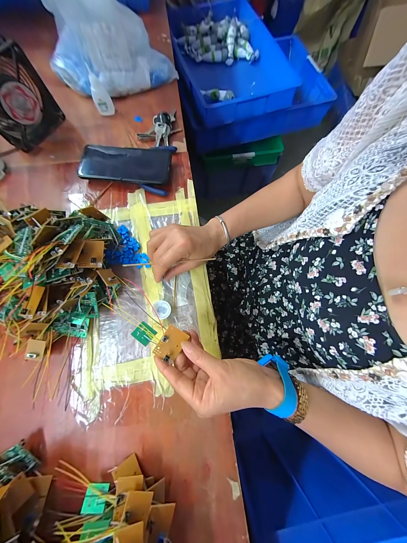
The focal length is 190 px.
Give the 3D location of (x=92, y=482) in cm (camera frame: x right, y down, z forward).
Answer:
(-15.0, 28.4, 25.1)

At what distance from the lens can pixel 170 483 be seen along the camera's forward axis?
257mm

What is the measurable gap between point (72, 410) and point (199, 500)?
21.9cm

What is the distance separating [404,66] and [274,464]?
26.98 inches

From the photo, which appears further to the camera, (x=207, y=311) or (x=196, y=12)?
(x=196, y=12)

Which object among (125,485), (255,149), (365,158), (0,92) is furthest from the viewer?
(255,149)

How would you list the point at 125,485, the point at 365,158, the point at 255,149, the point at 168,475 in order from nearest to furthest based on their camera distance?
the point at 365,158, the point at 125,485, the point at 168,475, the point at 255,149

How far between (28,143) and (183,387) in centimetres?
57.9

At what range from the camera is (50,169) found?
0.402m

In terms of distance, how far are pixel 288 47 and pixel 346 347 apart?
4.645 feet

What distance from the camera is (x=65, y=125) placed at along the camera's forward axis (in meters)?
0.433

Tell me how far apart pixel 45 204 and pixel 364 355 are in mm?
562

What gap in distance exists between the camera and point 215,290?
15.99 inches

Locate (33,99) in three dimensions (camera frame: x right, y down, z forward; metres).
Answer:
(-0.344, -0.348, 0.377)

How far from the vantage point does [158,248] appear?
0.281 m

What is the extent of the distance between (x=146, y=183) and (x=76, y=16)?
1.159 feet

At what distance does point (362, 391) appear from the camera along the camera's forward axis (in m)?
0.198

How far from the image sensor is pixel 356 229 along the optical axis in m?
0.192

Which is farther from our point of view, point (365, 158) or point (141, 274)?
point (141, 274)

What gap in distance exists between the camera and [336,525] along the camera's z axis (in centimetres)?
29.6

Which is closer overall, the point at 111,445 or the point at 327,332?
the point at 327,332

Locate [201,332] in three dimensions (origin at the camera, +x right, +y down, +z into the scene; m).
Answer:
(-0.003, 0.099, 0.301)

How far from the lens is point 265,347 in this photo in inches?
14.25
